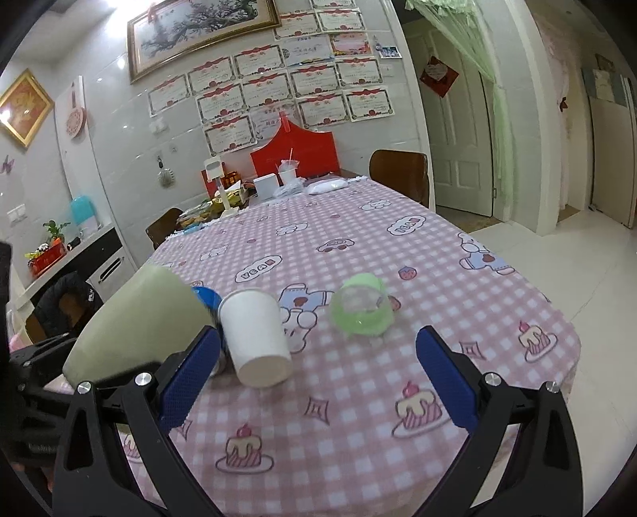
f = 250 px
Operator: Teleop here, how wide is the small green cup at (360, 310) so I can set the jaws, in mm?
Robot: Approx. 67 millimeters
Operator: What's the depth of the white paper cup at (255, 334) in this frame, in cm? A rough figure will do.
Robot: Approx. 21 centimeters
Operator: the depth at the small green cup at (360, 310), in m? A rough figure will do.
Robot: Approx. 0.28 meters
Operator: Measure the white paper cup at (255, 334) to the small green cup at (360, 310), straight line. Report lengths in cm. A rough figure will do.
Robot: Approx. 13 centimeters
